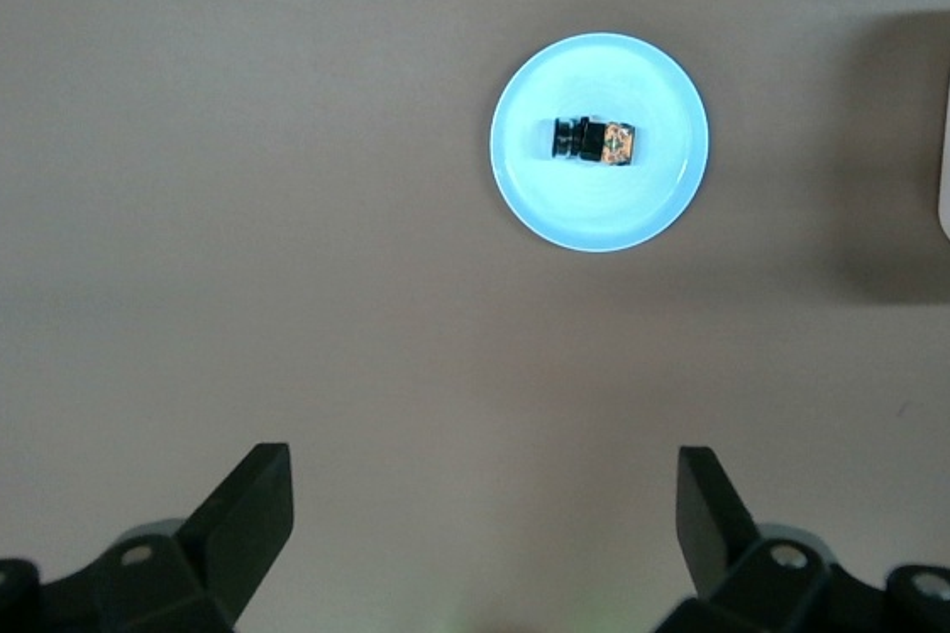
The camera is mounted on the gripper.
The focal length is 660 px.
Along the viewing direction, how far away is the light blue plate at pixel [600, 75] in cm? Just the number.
56.0
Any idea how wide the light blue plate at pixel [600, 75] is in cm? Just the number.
18.7
